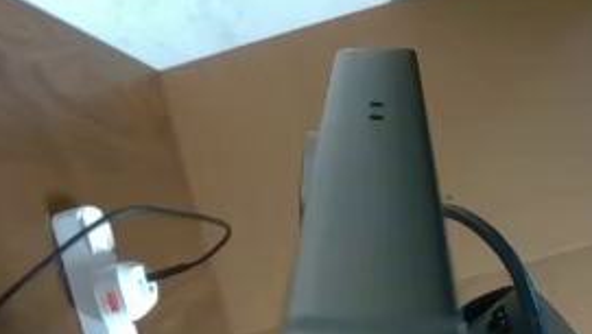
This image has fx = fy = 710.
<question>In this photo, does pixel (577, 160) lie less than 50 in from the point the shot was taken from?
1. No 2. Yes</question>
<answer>2.</answer>
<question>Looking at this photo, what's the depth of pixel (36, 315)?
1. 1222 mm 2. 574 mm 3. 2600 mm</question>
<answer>2.</answer>
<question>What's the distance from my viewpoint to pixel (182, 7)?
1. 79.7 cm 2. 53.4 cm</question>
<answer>1.</answer>
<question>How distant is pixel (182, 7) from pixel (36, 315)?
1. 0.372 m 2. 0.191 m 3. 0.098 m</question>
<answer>1.</answer>
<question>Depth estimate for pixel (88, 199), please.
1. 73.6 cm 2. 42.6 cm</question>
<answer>1.</answer>
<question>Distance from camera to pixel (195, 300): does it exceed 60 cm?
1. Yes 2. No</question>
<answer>1.</answer>
